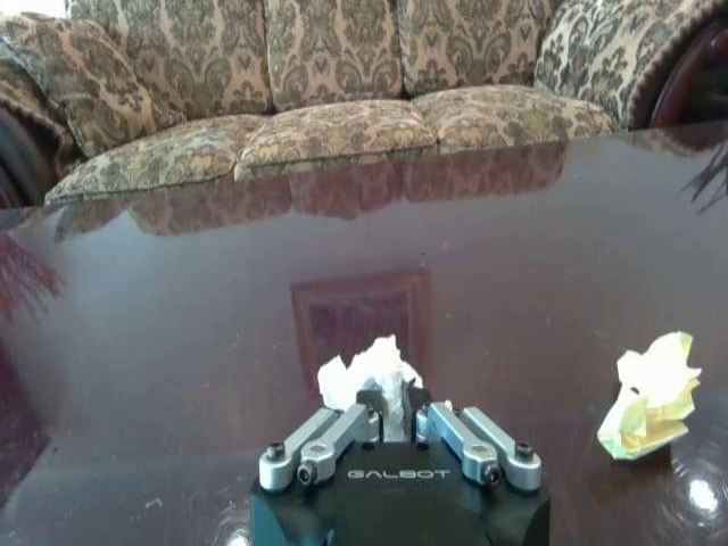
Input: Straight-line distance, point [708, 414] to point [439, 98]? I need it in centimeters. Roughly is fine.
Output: Around 126 centimeters.
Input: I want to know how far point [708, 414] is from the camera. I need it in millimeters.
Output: About 233 millimeters from the camera.
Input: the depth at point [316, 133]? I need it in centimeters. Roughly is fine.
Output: I'd say 105 centimeters.
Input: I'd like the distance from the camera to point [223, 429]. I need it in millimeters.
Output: About 259 millimeters from the camera.
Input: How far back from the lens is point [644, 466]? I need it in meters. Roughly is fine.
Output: The camera is 0.21 meters from point [644, 466].
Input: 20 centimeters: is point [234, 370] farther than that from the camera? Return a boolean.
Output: true
